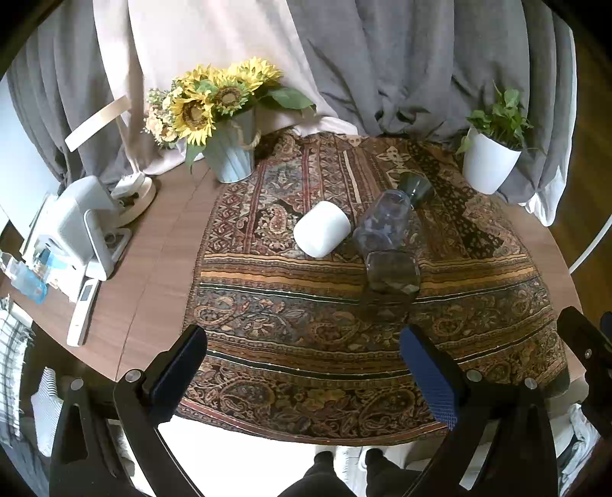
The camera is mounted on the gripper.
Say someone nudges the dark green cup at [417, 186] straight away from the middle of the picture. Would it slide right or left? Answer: Right.
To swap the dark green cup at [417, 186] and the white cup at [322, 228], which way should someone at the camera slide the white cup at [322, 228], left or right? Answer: Right.
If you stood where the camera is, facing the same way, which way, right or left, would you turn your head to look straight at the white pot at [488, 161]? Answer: Right.
